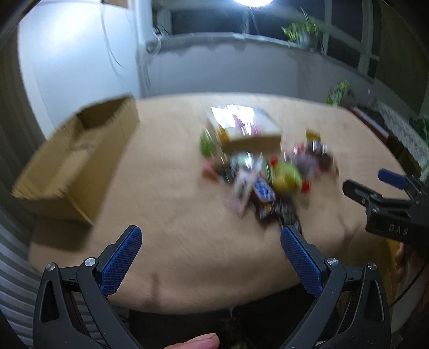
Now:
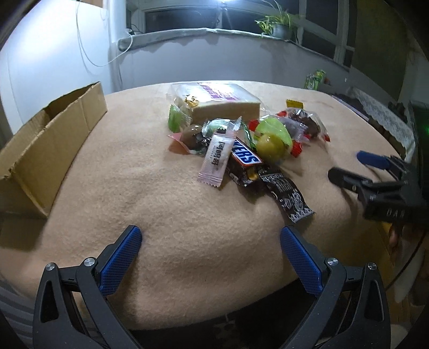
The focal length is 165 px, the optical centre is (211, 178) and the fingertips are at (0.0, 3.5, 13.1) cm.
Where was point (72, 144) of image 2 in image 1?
[112, 158]
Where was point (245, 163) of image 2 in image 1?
[263, 200]
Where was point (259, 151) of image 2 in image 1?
[275, 188]
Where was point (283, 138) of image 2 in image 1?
[295, 178]
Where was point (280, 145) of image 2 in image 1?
[292, 186]
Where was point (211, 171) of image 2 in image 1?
[236, 203]
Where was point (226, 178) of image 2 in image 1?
[247, 209]
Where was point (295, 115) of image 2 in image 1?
[311, 148]
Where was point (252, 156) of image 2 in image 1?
[269, 192]
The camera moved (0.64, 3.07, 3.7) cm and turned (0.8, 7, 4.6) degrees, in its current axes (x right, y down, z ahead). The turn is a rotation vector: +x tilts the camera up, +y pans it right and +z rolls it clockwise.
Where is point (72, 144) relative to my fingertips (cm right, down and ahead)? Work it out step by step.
In image 1: (112, 158)
Lens distortion: too large to triangulate
Depth ≈ 14.8 cm
Right of the camera ≈ -17.2 cm
Down from the camera ≈ -4.3 cm
From the fingertips = (right, down, depth) - fingertips = (-17.2, -4.3, 14.8) - (0.0, 3.5, 13.1) = (-17.2, -7.8, 1.7) cm
Between the fingers? no
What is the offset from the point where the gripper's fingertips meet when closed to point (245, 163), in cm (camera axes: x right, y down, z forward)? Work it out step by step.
In image 1: (263, 200)
Lens distortion: small
Without the rotation = (263, 200) rotated by (-0.8, -7, -4.6) degrees = (243, 198)
Parallax in y = 198 - 163 = 35 px
Pixels from centre = 198 - 178 = 20 px
Depth = (focal length × move down - pixels from centre × move ahead) / parallax = (165 × 3.07 - 20 × 3.7) / 35 = (506.55 - 74) / 35 = 432.55 / 35 = 12.4 cm
Right of the camera = (x - centre x) × depth / focal length = (245 - 211) × 12.4 / 165 = 2.6 cm
Down from the camera = (y - centre y) × depth / focal length = (163 - 178) × 12.4 / 165 = -1.1 cm
From the fingertips = (right, down, depth) - fingertips = (2.6, -1.1, 12.4) - (0.0, 3.5, 13.1) = (2.6, -4.6, -0.7) cm
Between the fingers? no
